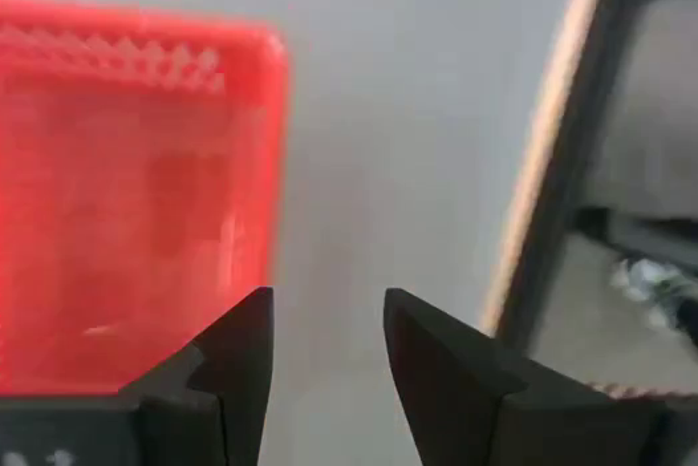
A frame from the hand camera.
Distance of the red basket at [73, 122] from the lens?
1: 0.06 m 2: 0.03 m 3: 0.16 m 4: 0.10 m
3
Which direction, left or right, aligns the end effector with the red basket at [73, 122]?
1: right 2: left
2
